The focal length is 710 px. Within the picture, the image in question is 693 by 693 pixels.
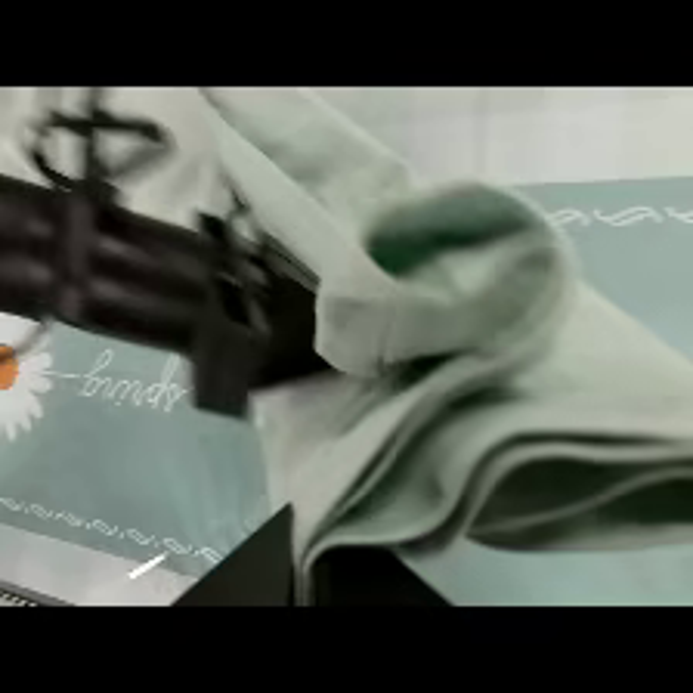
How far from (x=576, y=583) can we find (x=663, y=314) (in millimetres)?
149

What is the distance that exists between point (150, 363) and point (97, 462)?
9.4 cm

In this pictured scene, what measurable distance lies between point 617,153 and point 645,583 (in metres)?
0.224

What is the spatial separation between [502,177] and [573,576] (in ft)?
0.737

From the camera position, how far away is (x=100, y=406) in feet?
1.828

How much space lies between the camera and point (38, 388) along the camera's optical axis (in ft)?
1.941

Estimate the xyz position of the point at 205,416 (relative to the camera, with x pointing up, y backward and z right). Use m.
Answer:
(-0.022, -0.504, -0.068)

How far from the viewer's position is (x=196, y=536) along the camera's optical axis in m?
0.510

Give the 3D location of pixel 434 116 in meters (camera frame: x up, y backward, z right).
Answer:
(0.160, -0.421, 0.079)

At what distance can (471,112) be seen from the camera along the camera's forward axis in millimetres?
411

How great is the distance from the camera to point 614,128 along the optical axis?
373 mm

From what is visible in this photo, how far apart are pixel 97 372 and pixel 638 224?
0.393 m

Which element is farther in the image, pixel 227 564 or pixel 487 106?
pixel 487 106

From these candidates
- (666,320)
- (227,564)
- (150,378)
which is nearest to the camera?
(227,564)

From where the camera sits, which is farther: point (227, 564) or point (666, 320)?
point (666, 320)

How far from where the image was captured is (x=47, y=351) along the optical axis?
586 millimetres

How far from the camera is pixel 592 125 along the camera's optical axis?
0.378 meters

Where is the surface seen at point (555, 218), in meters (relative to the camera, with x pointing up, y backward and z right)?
(0.092, -0.390, 0.140)

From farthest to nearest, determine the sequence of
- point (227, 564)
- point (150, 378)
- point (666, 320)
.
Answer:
point (150, 378) > point (666, 320) > point (227, 564)

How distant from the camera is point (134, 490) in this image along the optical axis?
54.0cm

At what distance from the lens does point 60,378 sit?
0.579 meters

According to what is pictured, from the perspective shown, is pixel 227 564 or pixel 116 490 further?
pixel 116 490
